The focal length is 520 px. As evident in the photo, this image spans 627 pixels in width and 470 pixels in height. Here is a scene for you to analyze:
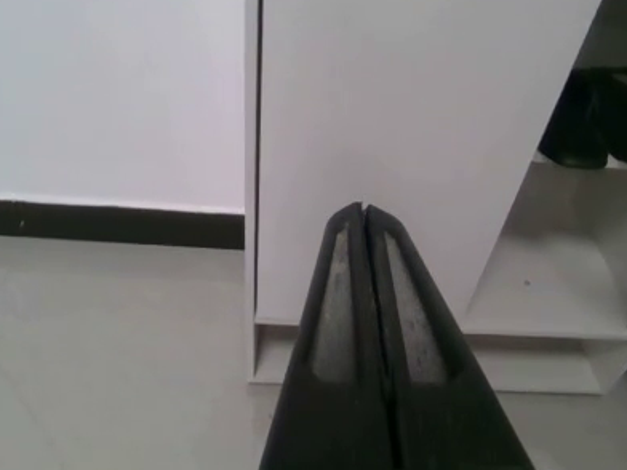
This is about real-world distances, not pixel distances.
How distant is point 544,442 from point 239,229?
576mm

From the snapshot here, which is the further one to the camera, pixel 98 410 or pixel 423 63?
pixel 98 410

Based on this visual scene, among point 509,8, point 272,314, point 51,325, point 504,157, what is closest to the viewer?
point 509,8

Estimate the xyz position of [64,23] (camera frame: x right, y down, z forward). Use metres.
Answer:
(-0.328, -0.278, 0.677)

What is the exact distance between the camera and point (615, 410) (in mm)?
773

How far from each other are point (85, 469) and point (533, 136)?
2.087 ft

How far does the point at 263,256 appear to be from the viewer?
55.8 cm

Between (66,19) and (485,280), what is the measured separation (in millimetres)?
665

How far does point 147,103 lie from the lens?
2.454 ft

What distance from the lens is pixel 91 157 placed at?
802 millimetres

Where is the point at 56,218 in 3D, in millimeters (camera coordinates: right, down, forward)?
(-429, -28, 856)

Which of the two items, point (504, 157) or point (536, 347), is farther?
point (536, 347)

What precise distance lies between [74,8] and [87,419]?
537mm

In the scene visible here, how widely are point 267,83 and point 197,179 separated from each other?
431mm

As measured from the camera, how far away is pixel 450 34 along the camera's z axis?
0.410 meters

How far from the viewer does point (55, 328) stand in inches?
30.13

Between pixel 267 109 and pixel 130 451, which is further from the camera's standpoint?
pixel 130 451

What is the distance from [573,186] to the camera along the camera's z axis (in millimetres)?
846

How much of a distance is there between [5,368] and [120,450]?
8.40 inches

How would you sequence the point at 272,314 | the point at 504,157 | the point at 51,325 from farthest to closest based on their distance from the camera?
1. the point at 51,325
2. the point at 272,314
3. the point at 504,157

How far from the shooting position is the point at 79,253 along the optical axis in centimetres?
86.9

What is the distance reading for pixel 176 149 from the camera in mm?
796

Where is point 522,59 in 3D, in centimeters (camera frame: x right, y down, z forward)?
(17.1, -14.4, 42.4)
